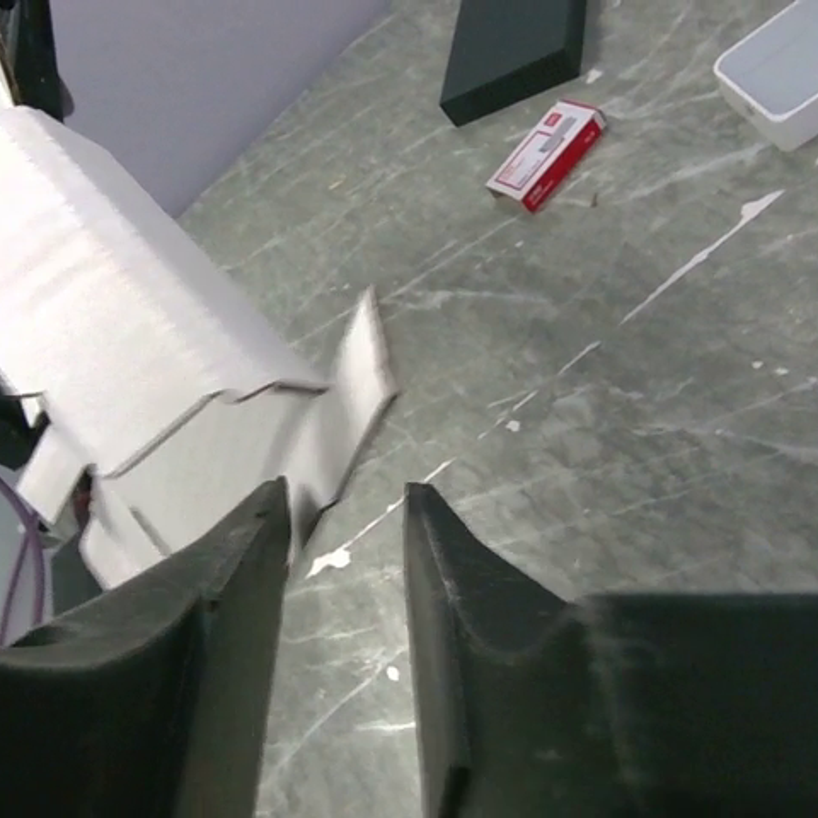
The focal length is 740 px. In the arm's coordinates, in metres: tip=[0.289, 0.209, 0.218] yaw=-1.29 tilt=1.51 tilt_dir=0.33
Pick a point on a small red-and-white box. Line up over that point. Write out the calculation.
Small red-and-white box: at (566, 132)
Where the gripper would land: (347, 498)
Offset right in the picture ≈ 0.016 m
Offset up in the picture ≈ 0.337 m
Picture right, in the arm's axes = (cos(yaw), sin(yaw)) = (cos(-1.29), sin(-1.29)) = (0.277, -0.961)
Picture up, in the arm's axes = (-sin(yaw), cos(yaw)) = (0.961, 0.277)
Move = offset right · picture right + offset up · picture up = 0.016 · (0.277, -0.961) + 0.337 · (0.961, 0.277) = (0.328, 0.078) m
Goal = tip + move = (0.289, 0.209) + (0.328, 0.078) = (0.617, 0.287) m
Length of the move = √(0.328² + 0.078²) = 0.337 m
Lined up already (within 0.02 m)? 0.337 ≥ 0.02, so no
